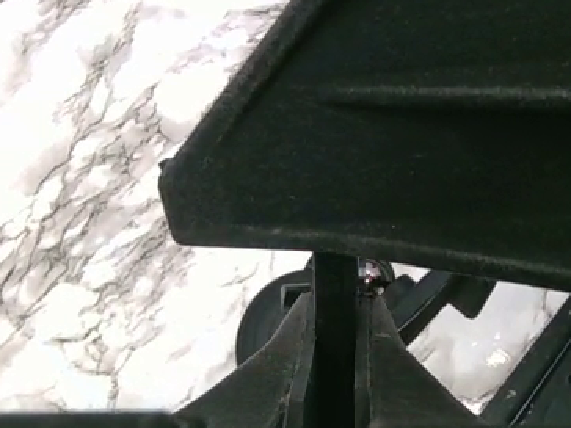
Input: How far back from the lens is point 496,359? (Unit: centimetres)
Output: 43.8 cm
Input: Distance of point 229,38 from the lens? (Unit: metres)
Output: 0.532 m
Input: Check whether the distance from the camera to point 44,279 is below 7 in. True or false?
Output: false
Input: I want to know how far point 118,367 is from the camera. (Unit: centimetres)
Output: 41.9 cm
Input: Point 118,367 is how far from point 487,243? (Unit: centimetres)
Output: 37.9 cm
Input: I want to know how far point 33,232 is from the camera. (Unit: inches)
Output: 17.8 in
